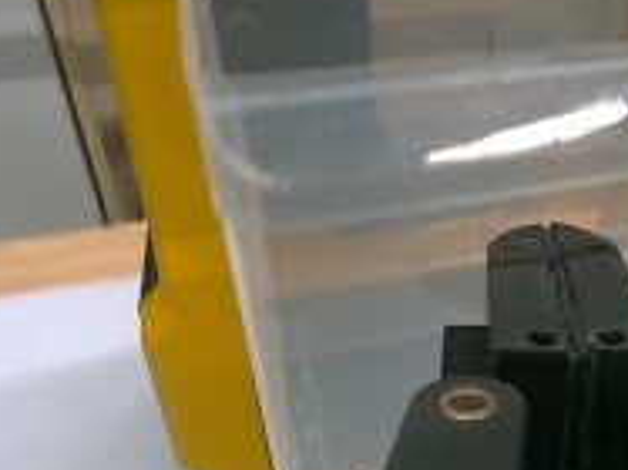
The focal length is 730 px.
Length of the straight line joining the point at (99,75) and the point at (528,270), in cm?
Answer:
136.4
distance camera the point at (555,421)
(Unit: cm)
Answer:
8.0
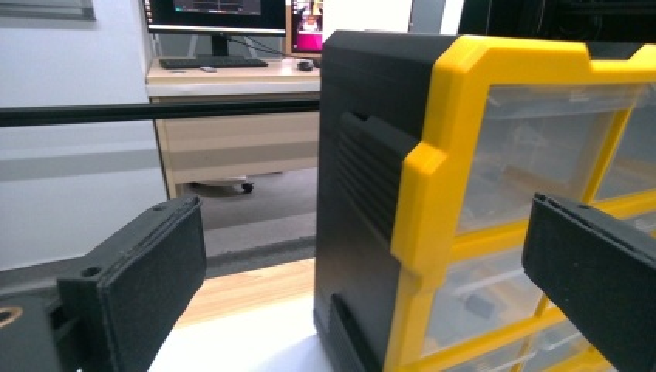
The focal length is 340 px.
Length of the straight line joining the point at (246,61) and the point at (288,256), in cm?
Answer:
87.3
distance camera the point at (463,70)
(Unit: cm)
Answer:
12.6
